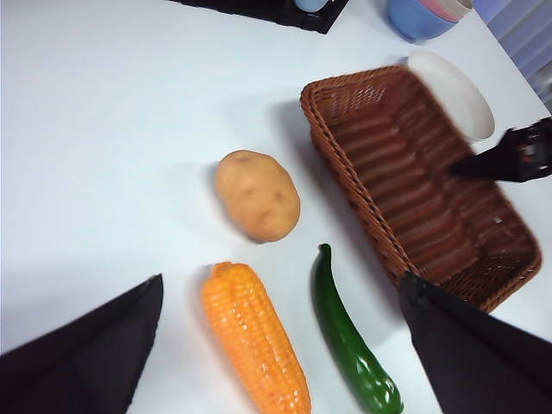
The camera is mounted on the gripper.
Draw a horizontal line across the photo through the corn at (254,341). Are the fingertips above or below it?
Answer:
Above
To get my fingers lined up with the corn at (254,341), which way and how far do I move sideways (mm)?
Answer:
Left: 20 mm
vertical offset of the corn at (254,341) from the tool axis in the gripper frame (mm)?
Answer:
Down: 116 mm
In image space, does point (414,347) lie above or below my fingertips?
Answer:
Below
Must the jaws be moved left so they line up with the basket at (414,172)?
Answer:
No
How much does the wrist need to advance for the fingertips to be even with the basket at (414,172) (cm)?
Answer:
37.8 cm
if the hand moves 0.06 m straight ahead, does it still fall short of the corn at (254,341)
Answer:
Yes
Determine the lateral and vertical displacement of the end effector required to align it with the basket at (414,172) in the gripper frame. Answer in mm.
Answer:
Right: 171 mm, down: 64 mm
